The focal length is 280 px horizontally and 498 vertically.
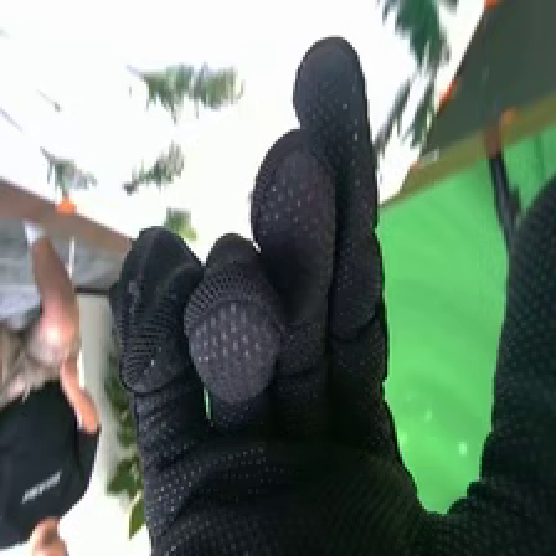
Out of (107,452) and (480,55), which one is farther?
(107,452)

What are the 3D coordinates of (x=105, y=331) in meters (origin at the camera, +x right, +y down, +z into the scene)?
(-1.888, 0.335, 2.999)

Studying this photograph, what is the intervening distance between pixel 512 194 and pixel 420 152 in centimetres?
25.7

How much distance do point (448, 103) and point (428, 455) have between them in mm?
1224

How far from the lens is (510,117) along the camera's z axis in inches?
14.42

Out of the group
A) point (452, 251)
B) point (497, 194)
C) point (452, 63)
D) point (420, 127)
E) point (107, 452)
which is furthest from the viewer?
point (107, 452)

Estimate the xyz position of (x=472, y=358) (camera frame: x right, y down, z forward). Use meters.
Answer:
(0.848, 0.205, 1.228)

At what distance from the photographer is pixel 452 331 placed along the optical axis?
1248 mm

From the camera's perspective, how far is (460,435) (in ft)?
4.045

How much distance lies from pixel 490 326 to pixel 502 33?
1.256 meters

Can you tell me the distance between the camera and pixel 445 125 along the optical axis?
0.313m

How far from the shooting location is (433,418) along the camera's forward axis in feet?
4.114

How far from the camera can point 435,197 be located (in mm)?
1270

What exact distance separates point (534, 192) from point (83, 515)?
3445 mm

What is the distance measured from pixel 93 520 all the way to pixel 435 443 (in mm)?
2874

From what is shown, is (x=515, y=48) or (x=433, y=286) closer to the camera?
(x=515, y=48)

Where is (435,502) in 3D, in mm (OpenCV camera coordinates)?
(690, 568, 1239)

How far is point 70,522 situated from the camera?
2.430m

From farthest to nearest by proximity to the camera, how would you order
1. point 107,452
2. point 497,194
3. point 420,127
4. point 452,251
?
point 107,452 > point 452,251 > point 497,194 > point 420,127

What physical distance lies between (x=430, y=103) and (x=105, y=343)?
11.185 ft

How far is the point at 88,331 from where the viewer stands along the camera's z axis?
2.892 m

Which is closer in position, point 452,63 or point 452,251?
point 452,63

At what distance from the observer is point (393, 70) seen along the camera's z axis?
214mm
